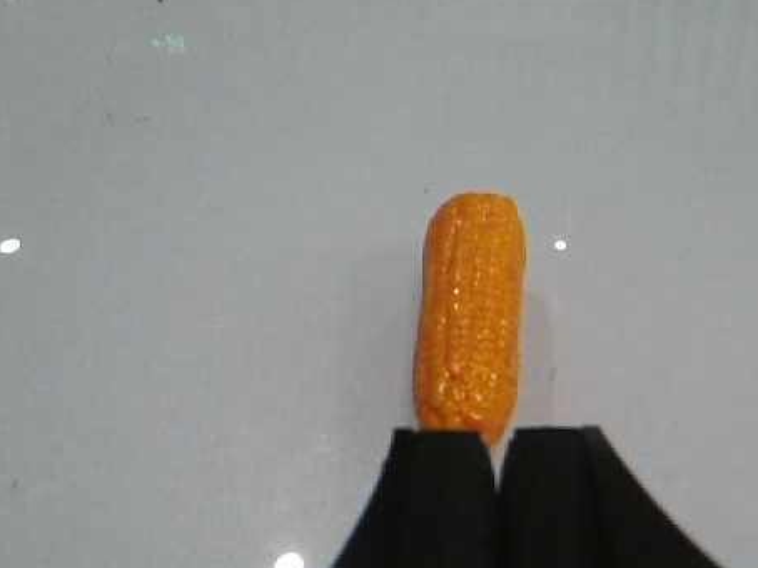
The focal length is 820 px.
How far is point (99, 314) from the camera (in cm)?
36.4
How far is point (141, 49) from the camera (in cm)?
59.8
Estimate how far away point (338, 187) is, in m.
0.446
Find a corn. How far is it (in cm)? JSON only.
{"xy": [466, 363], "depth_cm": 28.3}
